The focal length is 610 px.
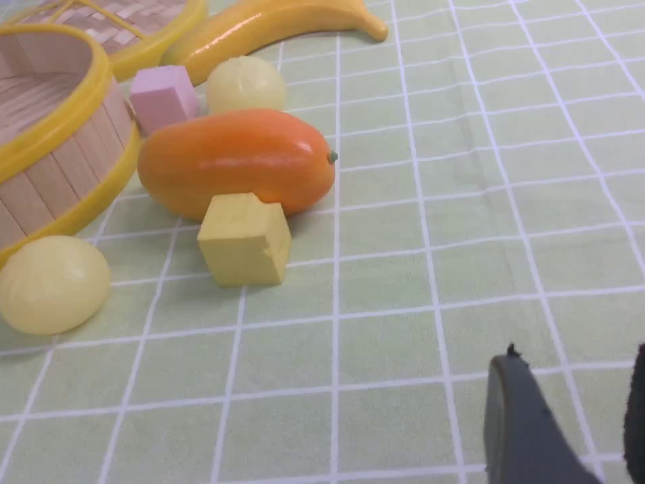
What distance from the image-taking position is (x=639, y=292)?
0.876ft

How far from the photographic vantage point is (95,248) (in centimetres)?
32.5

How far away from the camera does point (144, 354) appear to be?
0.949 ft

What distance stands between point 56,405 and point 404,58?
333mm

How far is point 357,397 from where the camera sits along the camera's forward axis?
24.7cm

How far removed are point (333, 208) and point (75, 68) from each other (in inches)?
9.60

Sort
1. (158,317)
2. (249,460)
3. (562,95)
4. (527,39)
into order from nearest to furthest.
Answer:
(249,460) → (158,317) → (562,95) → (527,39)

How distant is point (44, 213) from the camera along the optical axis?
35.4cm

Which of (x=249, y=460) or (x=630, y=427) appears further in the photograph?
(x=249, y=460)

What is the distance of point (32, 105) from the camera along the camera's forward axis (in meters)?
0.455

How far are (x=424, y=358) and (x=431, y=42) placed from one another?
298 mm

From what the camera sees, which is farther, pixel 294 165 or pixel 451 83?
pixel 451 83

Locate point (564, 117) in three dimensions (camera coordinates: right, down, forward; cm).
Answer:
(14.6, -7.5, 36.9)

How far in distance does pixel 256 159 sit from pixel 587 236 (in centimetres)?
16.8

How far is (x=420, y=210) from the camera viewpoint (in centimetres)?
33.3

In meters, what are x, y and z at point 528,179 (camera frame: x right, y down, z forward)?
(0.114, -0.035, 0.335)

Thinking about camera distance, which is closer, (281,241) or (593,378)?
(593,378)

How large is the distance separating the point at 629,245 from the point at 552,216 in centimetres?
3.9

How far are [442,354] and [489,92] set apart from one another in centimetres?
21.9

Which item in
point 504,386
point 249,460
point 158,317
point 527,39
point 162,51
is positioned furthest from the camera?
point 162,51

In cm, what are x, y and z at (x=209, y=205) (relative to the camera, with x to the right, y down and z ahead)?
(-6.0, -1.9, 32.4)

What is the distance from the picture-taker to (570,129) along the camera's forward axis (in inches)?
14.17

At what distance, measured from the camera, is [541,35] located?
17.44 inches
